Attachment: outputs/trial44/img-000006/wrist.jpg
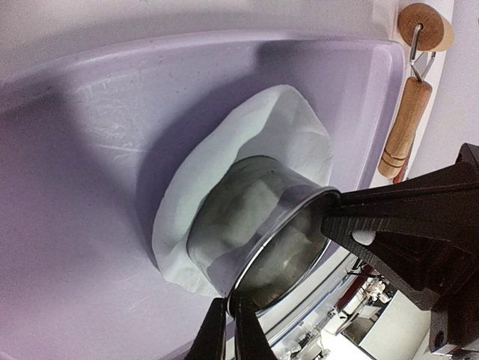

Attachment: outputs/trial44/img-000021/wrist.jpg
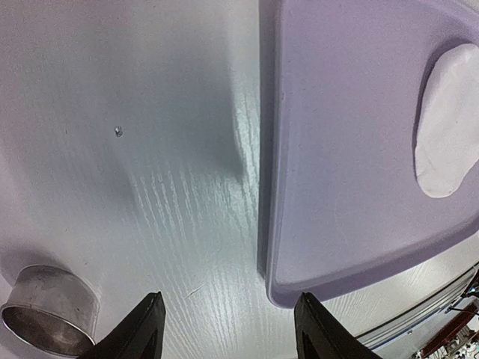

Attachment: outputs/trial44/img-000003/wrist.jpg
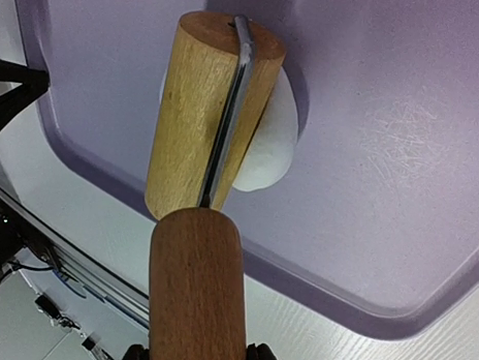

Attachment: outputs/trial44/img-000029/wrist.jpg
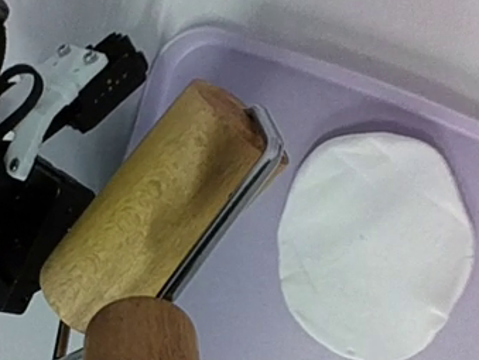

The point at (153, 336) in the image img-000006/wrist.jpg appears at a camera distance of 13.3 cm.
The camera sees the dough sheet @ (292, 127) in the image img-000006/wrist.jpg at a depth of 10.5 cm.
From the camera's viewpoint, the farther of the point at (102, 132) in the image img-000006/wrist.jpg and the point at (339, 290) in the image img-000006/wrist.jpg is the point at (339, 290) in the image img-000006/wrist.jpg.
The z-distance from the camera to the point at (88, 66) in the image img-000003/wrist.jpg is 17.5 cm.
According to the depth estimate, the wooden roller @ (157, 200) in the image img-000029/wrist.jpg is 13.7 cm from the camera.
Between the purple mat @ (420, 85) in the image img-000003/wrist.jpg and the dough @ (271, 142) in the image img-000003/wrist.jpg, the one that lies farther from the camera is the dough.
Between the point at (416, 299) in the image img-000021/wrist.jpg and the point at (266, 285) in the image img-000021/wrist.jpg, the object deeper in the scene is the point at (416, 299) in the image img-000021/wrist.jpg.
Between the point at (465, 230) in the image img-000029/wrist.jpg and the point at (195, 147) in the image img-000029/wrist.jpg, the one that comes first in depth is the point at (195, 147) in the image img-000029/wrist.jpg.
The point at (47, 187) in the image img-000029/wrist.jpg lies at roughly 20.6 cm from the camera.
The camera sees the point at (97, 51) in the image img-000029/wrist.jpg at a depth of 24.1 cm.
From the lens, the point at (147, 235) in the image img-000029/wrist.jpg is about 13.8 cm away.
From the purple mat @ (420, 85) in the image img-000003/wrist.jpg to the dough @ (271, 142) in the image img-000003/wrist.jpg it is 5.8 cm.
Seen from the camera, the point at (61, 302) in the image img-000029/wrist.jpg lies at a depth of 14.5 cm.
